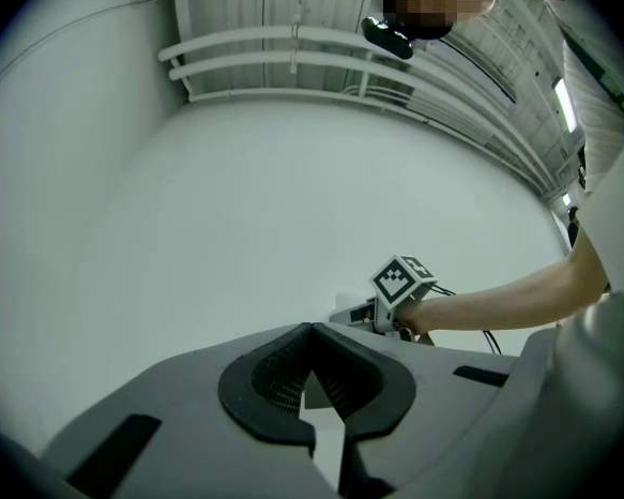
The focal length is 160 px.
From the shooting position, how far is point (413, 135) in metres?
0.997

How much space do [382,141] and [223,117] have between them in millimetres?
1085

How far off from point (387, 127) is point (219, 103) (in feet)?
4.339

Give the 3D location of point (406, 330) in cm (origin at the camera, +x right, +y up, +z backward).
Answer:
(15.1, -12.9, -22.5)

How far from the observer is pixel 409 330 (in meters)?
0.227

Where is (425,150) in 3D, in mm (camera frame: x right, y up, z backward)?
(864, 739, -965)

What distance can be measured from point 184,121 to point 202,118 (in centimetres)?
14.5

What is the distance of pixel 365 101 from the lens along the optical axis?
92.4 centimetres

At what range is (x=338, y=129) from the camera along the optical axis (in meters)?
0.888

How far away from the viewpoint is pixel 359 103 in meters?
0.994

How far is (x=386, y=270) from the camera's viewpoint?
0.830 feet

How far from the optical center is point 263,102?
0.921 meters

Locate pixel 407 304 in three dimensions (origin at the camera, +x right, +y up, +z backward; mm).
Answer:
(151, -87, -230)

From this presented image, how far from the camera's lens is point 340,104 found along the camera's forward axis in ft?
3.264

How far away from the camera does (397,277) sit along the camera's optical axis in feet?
0.777
